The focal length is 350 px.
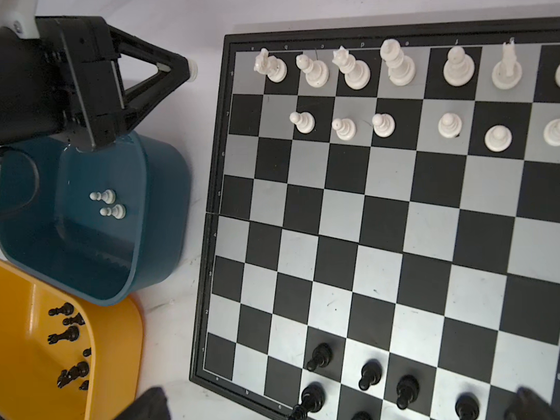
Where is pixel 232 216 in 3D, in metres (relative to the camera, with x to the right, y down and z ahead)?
(-0.041, 0.005, 0.339)

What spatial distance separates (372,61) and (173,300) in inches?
12.22

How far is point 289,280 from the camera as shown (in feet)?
1.000

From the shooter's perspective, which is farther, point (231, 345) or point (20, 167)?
point (20, 167)

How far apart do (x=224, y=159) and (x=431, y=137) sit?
0.191m

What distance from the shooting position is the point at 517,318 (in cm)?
20.9

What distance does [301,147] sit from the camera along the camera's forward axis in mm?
298

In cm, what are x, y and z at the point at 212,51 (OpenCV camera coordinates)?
(-6.6, -15.4, 37.9)

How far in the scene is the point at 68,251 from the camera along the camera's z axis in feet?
1.613

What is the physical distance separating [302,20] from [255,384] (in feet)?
1.031

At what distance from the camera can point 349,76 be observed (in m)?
0.260

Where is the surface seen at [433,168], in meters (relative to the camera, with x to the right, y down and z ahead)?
(0.112, -0.028, 0.238)

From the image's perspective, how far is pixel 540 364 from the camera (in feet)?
0.662

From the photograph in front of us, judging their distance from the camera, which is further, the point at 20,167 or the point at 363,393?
the point at 20,167

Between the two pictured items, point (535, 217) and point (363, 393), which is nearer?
point (535, 217)

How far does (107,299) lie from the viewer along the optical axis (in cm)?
35.7

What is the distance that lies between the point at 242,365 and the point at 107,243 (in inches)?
9.37

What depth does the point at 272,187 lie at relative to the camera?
1.030 ft

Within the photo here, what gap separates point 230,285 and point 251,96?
16.5 centimetres

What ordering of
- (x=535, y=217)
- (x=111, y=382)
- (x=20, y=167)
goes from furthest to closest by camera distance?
(x=20, y=167)
(x=111, y=382)
(x=535, y=217)

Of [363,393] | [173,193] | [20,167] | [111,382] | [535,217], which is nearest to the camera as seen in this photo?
[535,217]

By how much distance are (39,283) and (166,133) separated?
0.647ft

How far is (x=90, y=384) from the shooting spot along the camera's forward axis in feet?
1.228
